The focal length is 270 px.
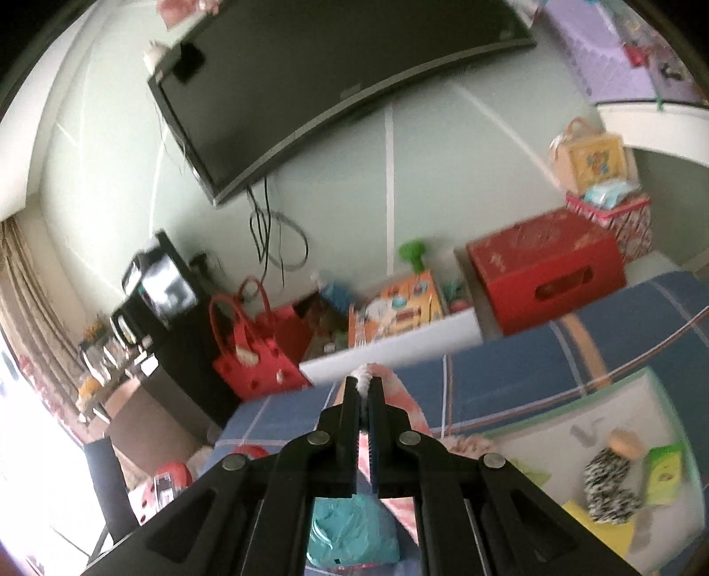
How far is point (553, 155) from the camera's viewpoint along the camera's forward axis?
1.567ft

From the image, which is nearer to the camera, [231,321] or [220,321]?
[220,321]

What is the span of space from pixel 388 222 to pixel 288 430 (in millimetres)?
572

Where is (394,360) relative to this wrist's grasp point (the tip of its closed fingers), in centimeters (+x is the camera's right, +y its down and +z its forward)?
(7.0, 5.8, 40.5)

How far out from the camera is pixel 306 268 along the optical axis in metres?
0.827

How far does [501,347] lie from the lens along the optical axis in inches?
15.72

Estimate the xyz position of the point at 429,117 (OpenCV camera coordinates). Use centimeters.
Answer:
(17.5, -48.6, 53.3)

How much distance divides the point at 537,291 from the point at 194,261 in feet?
3.422

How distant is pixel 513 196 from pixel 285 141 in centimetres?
58.2

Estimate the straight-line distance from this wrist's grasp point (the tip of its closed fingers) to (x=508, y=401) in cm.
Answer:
28.4

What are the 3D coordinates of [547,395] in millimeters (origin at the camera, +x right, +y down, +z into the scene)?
(245, 107, 281)

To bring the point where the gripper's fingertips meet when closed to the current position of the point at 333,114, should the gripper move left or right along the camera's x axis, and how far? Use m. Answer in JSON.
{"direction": "left", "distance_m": 0.052}

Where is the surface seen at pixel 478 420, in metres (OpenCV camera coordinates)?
(0.159, 0.142, 0.317)

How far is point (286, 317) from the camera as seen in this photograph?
0.682 m

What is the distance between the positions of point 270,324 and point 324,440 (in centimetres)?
65.9

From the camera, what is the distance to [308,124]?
1.518 ft

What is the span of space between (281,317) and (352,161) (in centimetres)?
45.4

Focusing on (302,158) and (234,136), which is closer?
(234,136)

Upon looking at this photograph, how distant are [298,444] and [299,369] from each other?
22.77 inches

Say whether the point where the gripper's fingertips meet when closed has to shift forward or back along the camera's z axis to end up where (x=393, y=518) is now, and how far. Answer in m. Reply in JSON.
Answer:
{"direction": "forward", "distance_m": 0.120}

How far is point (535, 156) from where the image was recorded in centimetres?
51.7

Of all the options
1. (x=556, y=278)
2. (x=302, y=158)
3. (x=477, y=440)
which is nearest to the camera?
(x=477, y=440)

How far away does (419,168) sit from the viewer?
0.615 m

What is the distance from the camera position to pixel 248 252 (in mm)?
833

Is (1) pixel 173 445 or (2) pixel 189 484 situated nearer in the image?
(2) pixel 189 484

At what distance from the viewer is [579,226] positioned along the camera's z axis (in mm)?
449

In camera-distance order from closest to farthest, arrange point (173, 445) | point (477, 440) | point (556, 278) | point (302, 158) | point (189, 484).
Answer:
point (477, 440), point (556, 278), point (189, 484), point (302, 158), point (173, 445)
